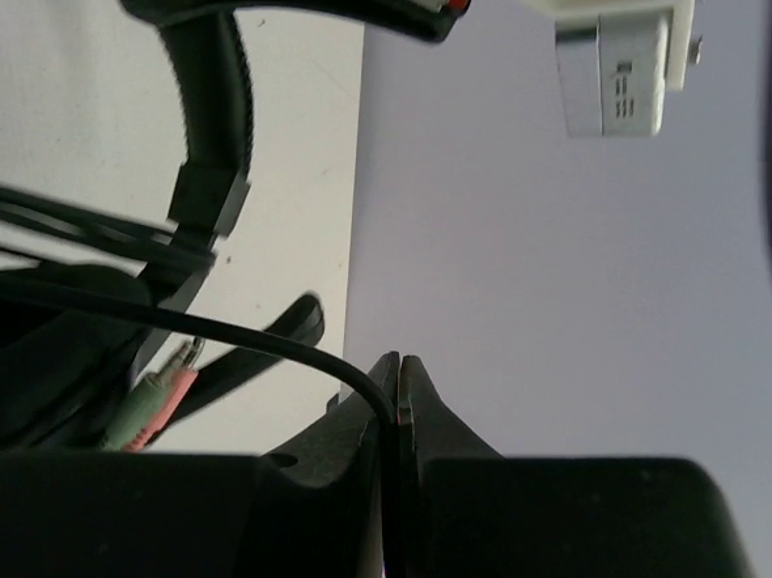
Q: How far is the headband at pixel (216,93) from the end effector fingertips?
a) 8 centimeters
b) 12 centimeters
A: b
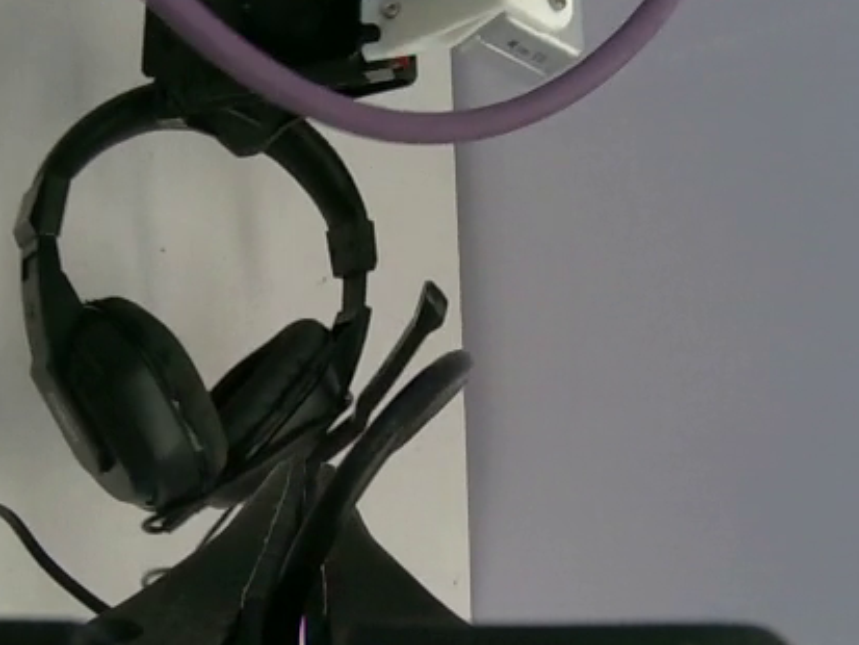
Q: How far is the headphones at pixel (161,390) from the end effector fingertips?
a) 2 centimeters
b) 17 centimeters
c) 4 centimeters
d) 8 centimeters
A: b
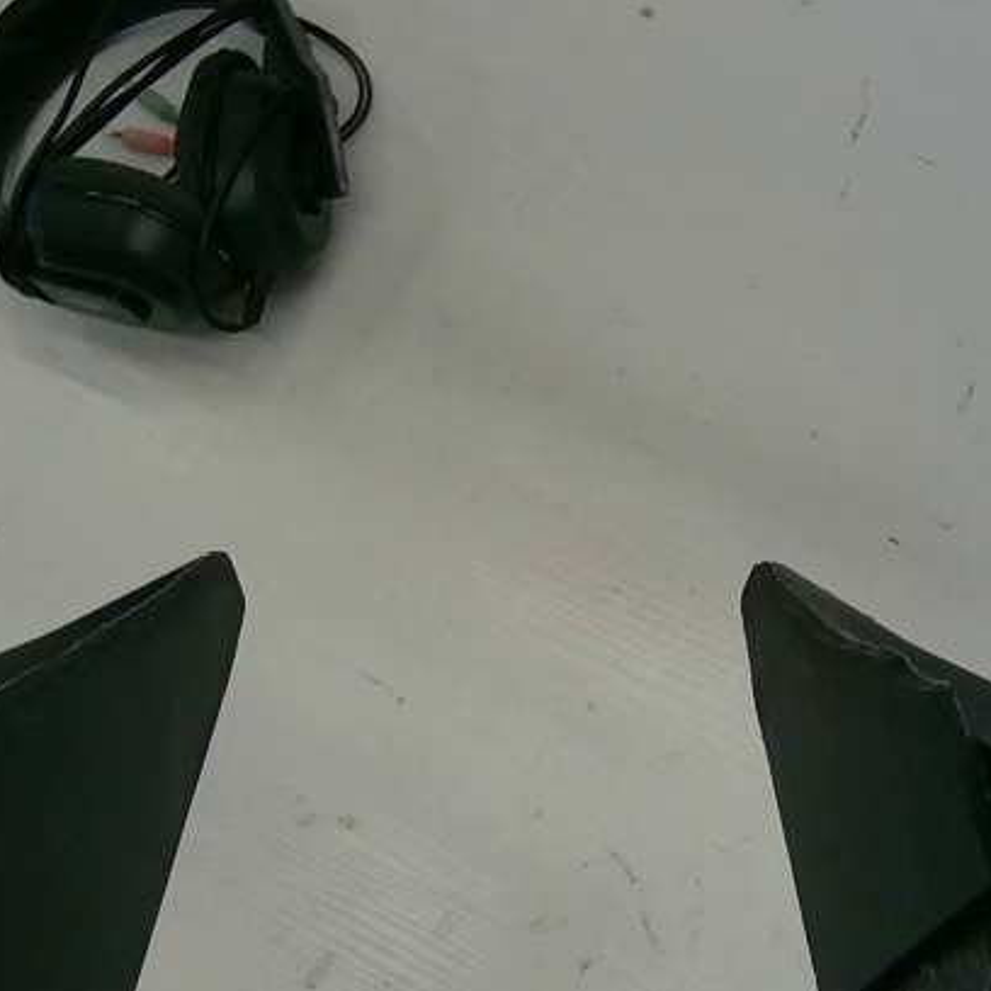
Q: How far is the headphones at pixel (120,246) from the end effector fingertips?
a) 43 centimeters
b) 26 centimeters
c) 16 centimeters
d) 10 centimeters
A: b
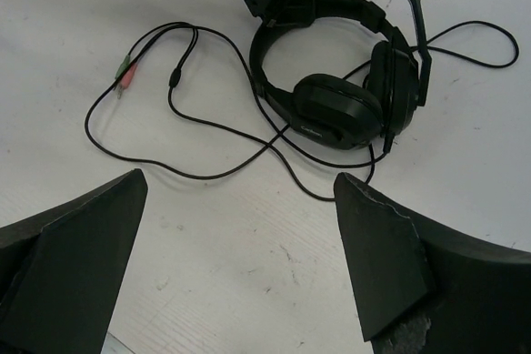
Q: How far is the headphones at pixel (345,104) from the end effector fingertips?
a) 9 centimeters
b) 4 centimeters
c) 18 centimeters
A: c
